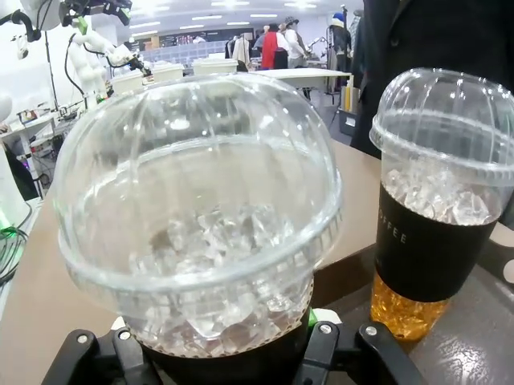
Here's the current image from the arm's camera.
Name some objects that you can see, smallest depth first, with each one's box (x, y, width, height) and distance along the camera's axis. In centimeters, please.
- dark serving tray: [313, 242, 201, 143], 16.2 cm
- white storage bin: [111, 70, 32, 25], 64.3 cm
- white storage bin: [152, 63, 32, 20], 68.0 cm
- white table: [0, 113, 55, 84], 180.2 cm
- white table: [255, 68, 98, 22], 202.5 cm
- red garment: [261, 32, 17, 37], 537.4 cm

